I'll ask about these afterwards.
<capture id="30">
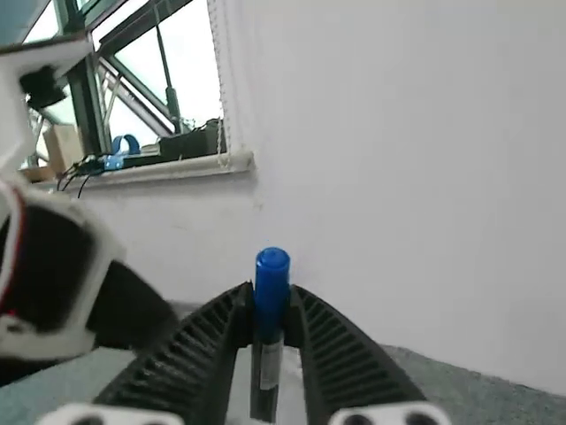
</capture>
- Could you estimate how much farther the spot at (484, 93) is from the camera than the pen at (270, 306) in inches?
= 10.0
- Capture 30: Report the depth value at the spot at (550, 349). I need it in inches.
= 14.6
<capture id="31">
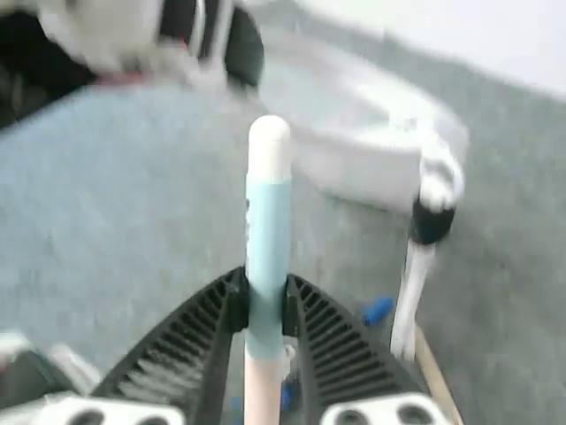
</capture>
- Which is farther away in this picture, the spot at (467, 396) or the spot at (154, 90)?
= spot at (154, 90)
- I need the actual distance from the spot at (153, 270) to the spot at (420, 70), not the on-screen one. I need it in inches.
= 16.1
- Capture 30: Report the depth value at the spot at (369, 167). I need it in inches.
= 18.8
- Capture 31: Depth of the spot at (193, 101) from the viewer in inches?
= 21.1
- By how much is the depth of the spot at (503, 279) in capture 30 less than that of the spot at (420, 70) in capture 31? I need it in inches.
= 5.1
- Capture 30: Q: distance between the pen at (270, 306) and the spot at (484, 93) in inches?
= 13.7
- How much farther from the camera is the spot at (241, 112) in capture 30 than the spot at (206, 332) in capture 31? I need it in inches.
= 20.5
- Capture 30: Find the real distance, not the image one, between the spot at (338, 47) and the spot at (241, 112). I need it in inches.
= 7.8
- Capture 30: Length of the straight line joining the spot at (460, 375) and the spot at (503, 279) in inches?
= 4.5
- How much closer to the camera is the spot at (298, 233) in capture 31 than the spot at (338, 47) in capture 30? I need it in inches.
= 4.4
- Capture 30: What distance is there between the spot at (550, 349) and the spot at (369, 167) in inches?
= 10.1
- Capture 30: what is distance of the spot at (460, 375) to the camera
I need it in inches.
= 16.8
